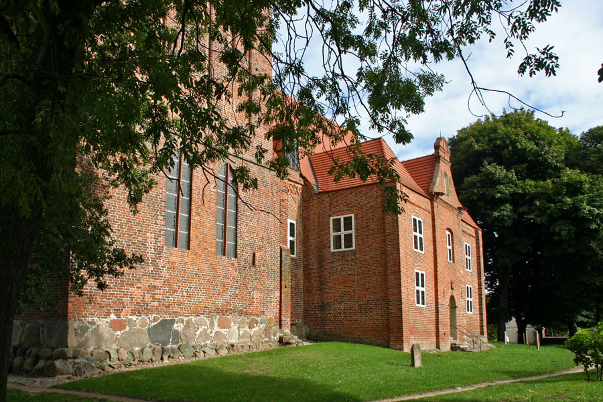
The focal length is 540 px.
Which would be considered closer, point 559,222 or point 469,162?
point 559,222

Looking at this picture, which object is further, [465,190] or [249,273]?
[465,190]

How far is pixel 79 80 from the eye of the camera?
7.36 m

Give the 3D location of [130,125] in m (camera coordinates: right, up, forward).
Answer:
(-2.50, 1.11, 7.87)

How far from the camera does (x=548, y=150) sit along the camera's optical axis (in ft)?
121

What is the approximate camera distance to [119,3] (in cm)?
864

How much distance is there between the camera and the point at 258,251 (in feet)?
63.6

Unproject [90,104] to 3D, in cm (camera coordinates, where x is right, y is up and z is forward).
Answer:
(-264, 121, 673)

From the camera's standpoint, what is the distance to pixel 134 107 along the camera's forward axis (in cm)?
720

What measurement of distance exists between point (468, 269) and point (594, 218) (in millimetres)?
8172

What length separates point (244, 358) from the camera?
15.8 metres

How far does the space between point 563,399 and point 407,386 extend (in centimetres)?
330

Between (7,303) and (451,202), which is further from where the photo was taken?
(451,202)

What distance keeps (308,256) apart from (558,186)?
18.6 metres

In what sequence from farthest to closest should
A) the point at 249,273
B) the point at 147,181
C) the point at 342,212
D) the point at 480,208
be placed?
the point at 480,208
the point at 342,212
the point at 249,273
the point at 147,181

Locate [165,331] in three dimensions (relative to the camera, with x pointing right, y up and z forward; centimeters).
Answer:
(-391, -376, 1539)

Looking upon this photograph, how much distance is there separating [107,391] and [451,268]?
808 inches

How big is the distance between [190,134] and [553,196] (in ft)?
101

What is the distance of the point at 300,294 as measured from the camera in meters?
23.5

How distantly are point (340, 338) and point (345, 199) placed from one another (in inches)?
237

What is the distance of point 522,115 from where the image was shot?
39812 millimetres

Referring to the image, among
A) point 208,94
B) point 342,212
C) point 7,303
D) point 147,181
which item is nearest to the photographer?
point 7,303

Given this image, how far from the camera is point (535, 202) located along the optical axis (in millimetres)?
33531
